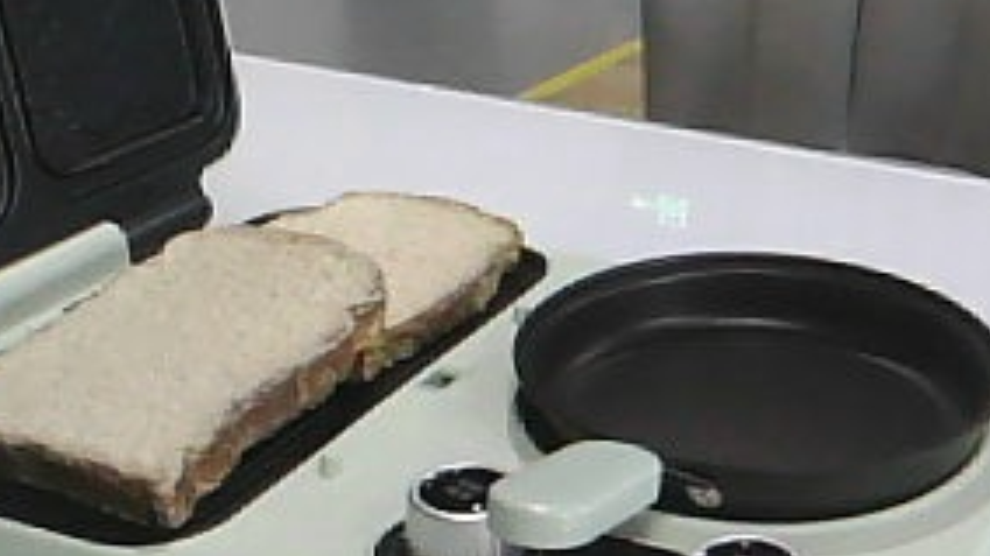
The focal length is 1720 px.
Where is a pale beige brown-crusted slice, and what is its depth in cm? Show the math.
Position in the image: (131, 403)
Edges: (19, 480), (369, 262)
Size in the image = sqrt((369 - 19)^2 + (480 - 262)^2) = 412 px
True size: about 13.2 cm
Depth = focal length * true size / size in the image = 1720 * 13.2 / 412 = 55.1 cm
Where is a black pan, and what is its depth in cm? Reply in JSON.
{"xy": [799, 386], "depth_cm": 58.9}
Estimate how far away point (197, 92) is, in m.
0.718
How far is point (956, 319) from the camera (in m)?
0.592
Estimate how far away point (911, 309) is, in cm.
60.7
